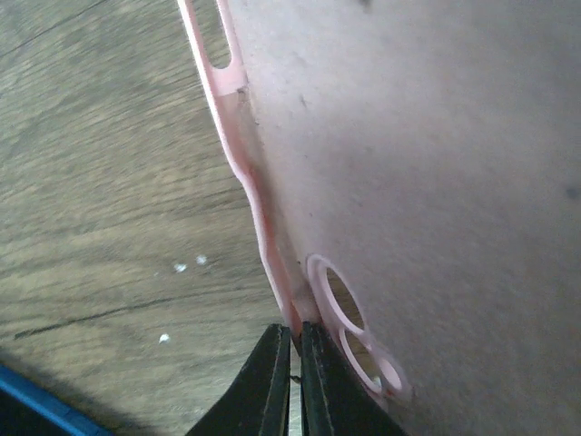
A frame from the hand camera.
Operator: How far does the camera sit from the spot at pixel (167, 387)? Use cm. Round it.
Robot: around 12 cm
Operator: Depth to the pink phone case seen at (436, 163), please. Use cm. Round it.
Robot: around 9 cm
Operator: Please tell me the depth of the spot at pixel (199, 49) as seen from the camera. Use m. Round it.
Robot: around 0.11 m
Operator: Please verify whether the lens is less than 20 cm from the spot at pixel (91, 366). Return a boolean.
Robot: true
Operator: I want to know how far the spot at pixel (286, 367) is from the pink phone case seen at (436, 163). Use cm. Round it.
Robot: around 6 cm
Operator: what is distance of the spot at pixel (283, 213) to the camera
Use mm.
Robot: around 104 mm
